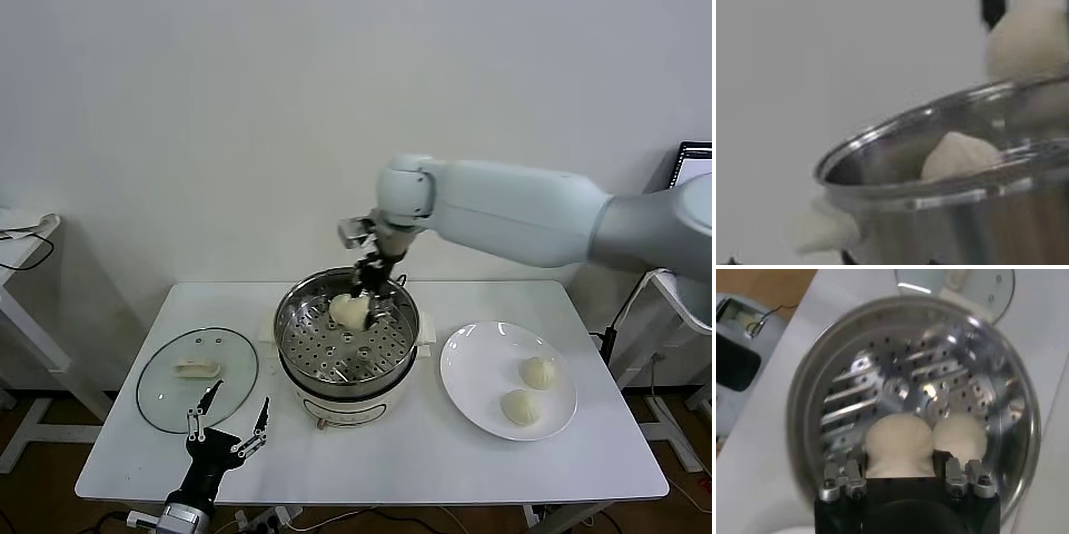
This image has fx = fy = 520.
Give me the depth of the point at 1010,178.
Around 30.2 cm.
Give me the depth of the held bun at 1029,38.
Around 36.5 cm.
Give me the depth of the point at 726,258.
Around 65.4 cm.
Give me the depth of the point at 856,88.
Around 68.4 cm.
